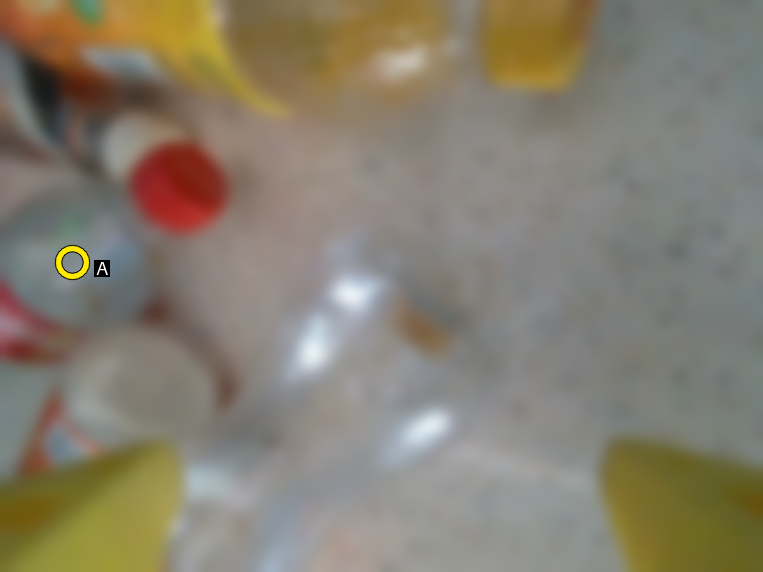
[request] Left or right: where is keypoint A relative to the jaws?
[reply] Left
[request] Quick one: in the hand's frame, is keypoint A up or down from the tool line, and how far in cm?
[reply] Up by 0.3cm
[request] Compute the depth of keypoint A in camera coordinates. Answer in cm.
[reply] 17.9cm
